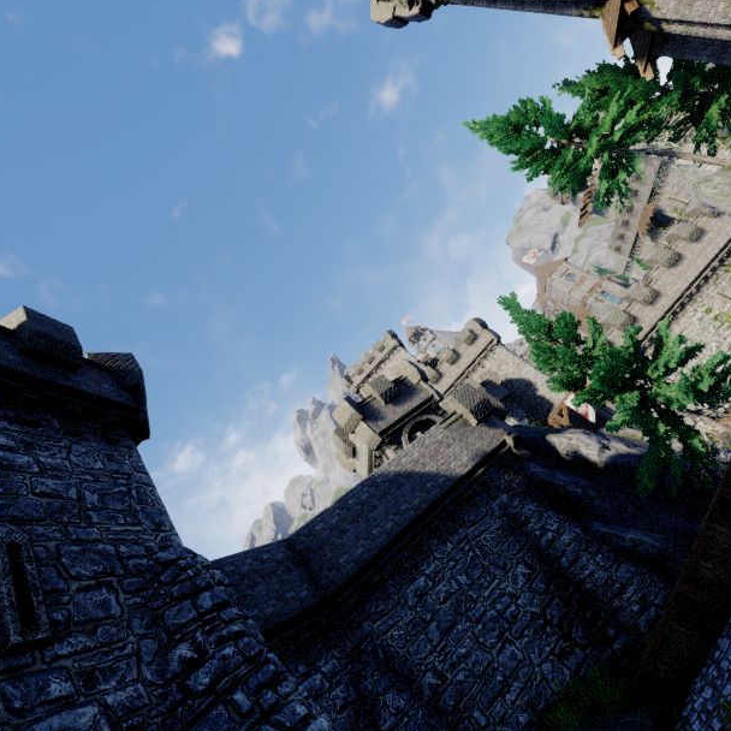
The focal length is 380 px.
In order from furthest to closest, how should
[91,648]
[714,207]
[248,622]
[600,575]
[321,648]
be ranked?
[714,207] → [600,575] → [321,648] → [248,622] → [91,648]

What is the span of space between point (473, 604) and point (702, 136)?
24.1 metres

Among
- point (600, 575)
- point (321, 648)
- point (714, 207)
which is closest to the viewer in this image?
point (321, 648)

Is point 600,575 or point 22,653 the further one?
point 600,575

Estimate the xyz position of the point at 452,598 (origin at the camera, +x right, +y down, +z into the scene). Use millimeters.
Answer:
(3128, 8265, 13722)

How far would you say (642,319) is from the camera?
3217 cm

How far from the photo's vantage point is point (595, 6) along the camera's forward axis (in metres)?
14.9

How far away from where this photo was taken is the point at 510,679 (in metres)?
12.2

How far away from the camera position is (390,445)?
74.3ft

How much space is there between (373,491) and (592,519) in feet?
27.8

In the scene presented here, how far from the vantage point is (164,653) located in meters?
6.75

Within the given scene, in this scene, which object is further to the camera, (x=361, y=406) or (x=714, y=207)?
(x=361, y=406)

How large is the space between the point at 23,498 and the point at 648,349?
38777 millimetres

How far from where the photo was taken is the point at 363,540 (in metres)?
14.6

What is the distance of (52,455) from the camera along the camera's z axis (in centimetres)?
851

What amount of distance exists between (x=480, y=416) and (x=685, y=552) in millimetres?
8391

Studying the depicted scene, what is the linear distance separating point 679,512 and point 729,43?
735 inches

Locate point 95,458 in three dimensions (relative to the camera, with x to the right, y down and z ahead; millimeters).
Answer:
(-6505, 2255, 9431)

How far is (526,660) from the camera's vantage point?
12519mm

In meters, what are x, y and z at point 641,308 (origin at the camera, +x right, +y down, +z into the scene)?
(23.67, -4.88, 32.50)

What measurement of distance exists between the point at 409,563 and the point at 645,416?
33.0ft

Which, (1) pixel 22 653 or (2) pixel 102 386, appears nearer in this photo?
(1) pixel 22 653

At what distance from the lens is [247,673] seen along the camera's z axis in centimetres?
692
